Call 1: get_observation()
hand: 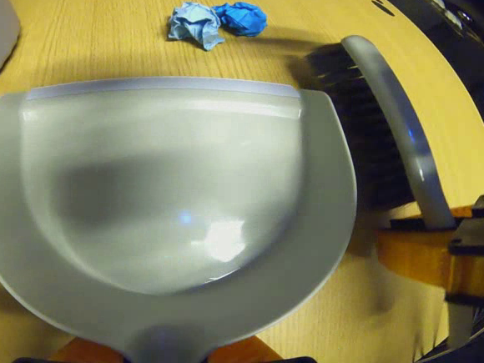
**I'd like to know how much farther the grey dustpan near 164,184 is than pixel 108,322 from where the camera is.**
4.1cm.

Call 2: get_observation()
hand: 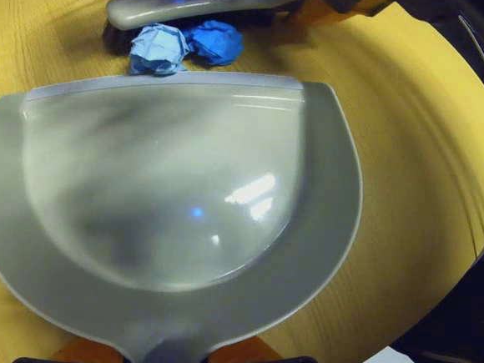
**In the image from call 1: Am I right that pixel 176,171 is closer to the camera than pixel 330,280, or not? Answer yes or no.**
Yes.

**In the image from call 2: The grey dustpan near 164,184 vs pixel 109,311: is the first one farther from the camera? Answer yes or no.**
Yes.

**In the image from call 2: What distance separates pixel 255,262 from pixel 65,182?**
11.0cm.

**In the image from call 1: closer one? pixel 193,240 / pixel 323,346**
Pixel 193,240.

